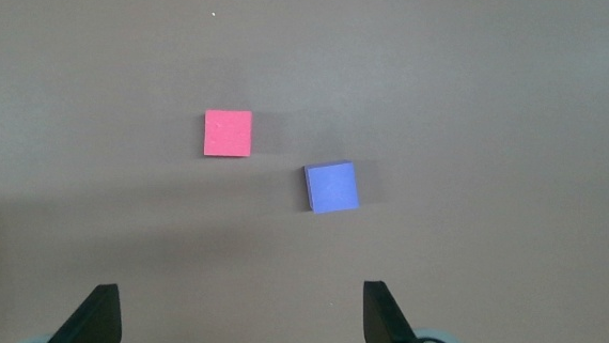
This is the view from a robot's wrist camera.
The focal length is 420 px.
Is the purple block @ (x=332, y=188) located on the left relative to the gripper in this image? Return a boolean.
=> false
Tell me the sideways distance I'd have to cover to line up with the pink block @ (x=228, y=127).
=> Estimate: 39 mm to the left.
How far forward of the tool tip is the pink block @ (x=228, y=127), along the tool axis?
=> Looks like 380 mm.
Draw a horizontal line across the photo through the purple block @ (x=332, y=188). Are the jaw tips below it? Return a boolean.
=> True.
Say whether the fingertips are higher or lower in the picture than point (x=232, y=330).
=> In the picture, the fingertips appear higher than point (x=232, y=330).
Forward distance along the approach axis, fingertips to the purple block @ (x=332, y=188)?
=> About 371 mm, forward only.
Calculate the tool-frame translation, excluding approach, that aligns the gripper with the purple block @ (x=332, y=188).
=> The gripper should go 96 mm to the right and 47 mm down.
